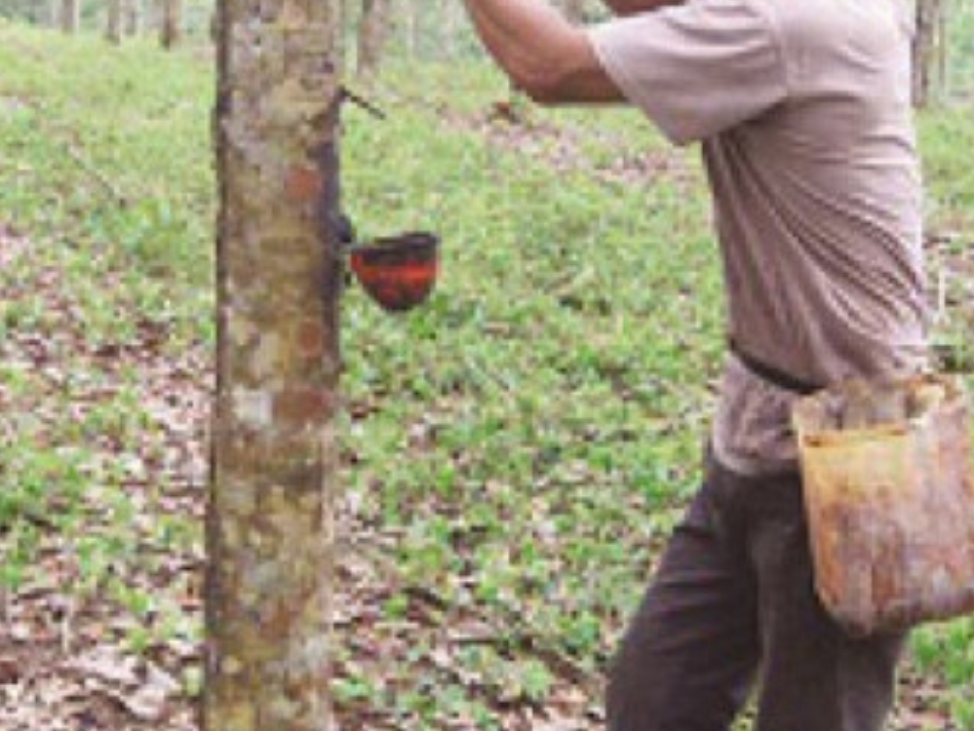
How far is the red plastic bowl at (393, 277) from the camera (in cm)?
278.7
